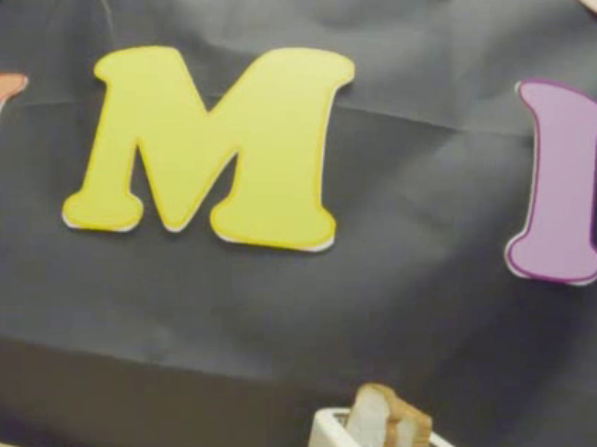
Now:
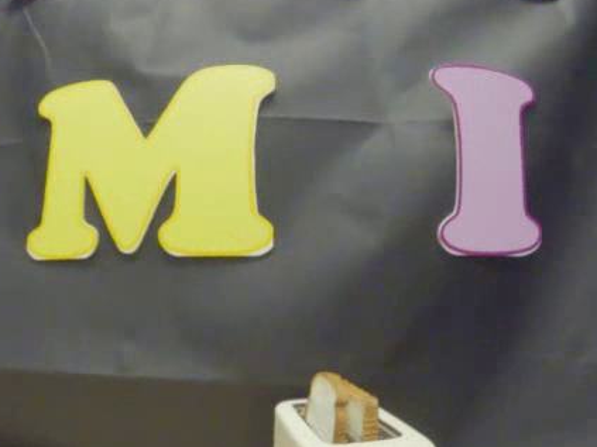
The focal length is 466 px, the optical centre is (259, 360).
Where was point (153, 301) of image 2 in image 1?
[195, 286]
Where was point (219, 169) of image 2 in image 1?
[285, 155]
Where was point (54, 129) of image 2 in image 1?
[109, 92]
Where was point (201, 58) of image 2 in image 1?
[276, 38]
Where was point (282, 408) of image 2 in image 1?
[323, 416]
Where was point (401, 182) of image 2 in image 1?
[473, 193]
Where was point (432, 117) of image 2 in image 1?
[510, 131]
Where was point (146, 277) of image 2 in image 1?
[190, 259]
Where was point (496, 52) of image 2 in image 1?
[576, 74]
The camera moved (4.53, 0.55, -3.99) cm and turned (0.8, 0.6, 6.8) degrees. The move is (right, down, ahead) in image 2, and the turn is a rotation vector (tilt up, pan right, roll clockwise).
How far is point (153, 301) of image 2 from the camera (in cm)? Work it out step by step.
Same point in image 1: (195, 286)
Lens distortion: too large to triangulate
Estimated depth ≈ 59.2 cm
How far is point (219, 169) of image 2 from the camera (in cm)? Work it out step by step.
Same point in image 1: (285, 155)
Lens distortion: too large to triangulate
Estimated depth ≈ 55.3 cm
